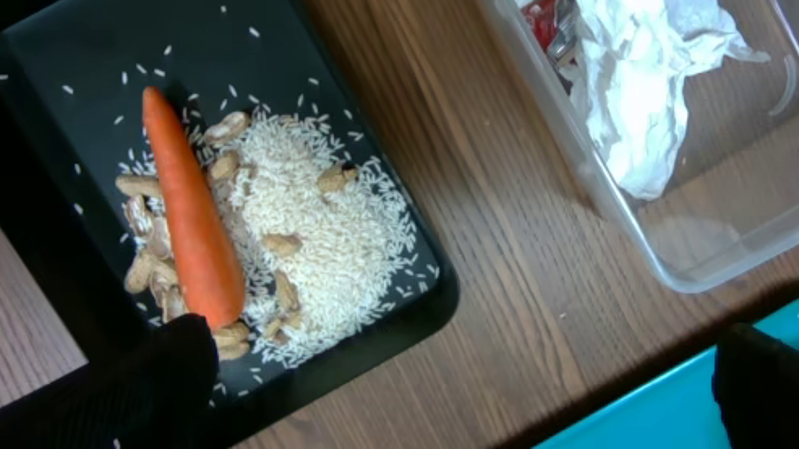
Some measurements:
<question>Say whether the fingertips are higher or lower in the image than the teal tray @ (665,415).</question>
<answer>higher</answer>
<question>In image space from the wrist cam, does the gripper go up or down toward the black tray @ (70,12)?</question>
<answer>up</answer>
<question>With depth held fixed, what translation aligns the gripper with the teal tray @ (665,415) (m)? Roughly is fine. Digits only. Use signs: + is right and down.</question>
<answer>[0.13, 0.22]</answer>
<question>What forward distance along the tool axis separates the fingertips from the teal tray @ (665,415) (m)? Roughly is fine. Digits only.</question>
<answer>0.16</answer>
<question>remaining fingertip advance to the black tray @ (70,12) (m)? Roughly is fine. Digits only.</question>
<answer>0.23</answer>
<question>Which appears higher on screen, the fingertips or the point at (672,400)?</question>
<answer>the fingertips</answer>
